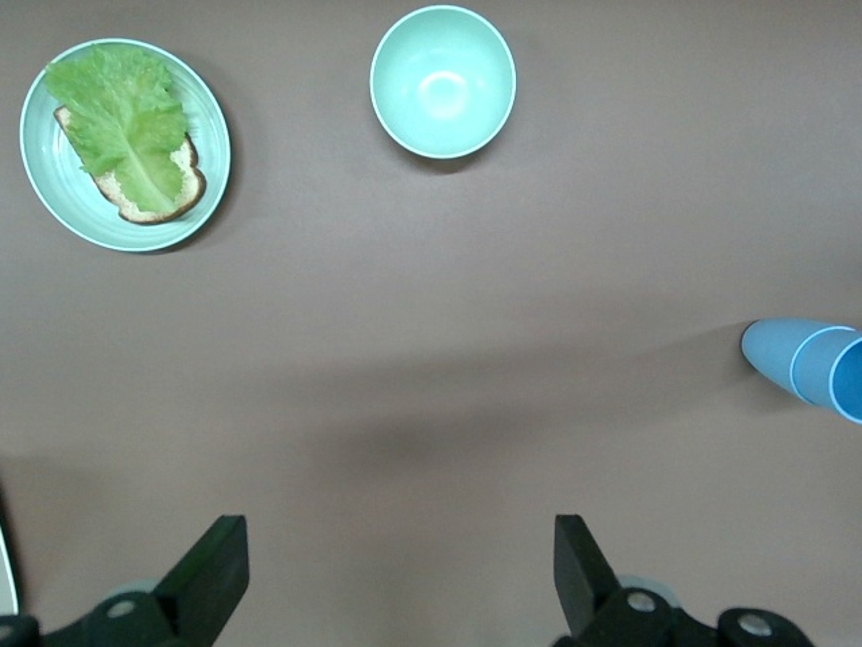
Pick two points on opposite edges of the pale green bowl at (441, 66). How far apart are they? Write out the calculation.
Real span ≈ 13.5 cm
Opposite edges: (371, 81), (515, 81)
Apparent span = 515 - 371 = 144 px
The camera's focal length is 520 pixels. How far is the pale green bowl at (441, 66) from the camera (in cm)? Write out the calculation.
Distance from the camera = focal length * real span / apparent span = 520 * 13.5 / 144 = 48.8 cm
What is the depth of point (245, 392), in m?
0.565
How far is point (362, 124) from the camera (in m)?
0.527
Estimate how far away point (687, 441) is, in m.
0.590
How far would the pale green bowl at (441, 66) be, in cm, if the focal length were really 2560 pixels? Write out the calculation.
Distance from the camera = focal length * real span / apparent span = 2560 * 13.5 / 144 = 240.0 cm
